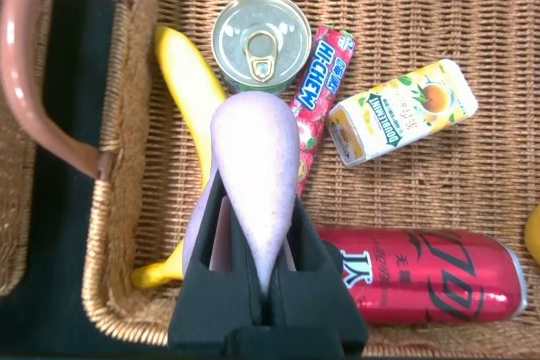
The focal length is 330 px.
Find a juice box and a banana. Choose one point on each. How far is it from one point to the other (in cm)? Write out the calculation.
Juice box: pixel (402, 110), depth ~ 20.2 cm
Banana: pixel (181, 90), depth ~ 20.6 cm
Difference across the image ~ 14.0 cm
Depth difference = 20.6 - 20.2 = 0.4 cm
Distance = sqrt(difference across the image**2 + depth difference**2) = sqrt(14.0**2 + 0.4**2) = 14.0 cm
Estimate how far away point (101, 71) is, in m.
0.25
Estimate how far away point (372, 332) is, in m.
0.19
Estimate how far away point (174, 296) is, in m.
0.23
